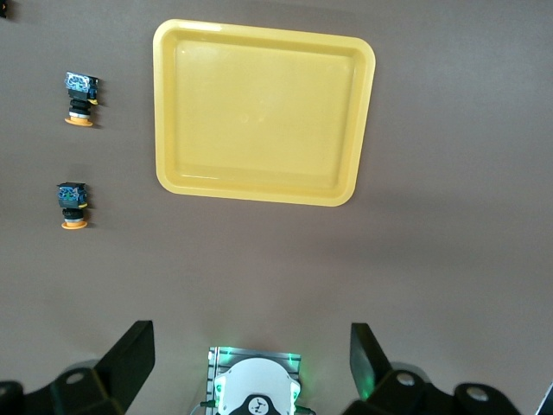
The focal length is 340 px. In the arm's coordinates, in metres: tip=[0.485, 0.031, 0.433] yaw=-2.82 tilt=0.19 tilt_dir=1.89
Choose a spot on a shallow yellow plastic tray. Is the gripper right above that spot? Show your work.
Shallow yellow plastic tray: at (262, 108)
Where the gripper would land: (269, 167)
Offset right in the picture ≈ -0.011 m
Offset up in the picture ≈ 0.099 m
Picture right, in the arm's axes = (cos(yaw), sin(yaw)) = (cos(-2.82), sin(-2.82)) = (-0.949, -0.316)
Picture up, in the arm's axes = (-sin(yaw), cos(yaw)) = (0.316, -0.949)
Move = offset right × picture right + offset up × picture up = -0.011 × (-0.949, -0.316) + 0.099 × (0.316, -0.949) = (0.042, -0.090) m
Goal = tip + move = (0.485, 0.031) + (0.042, -0.090) = (0.527, -0.059) m
Length of the move = √(0.042² + (-0.090)²) = 0.099 m
Lined up (within 0.02 m)? 0.099 ≥ 0.02, so no
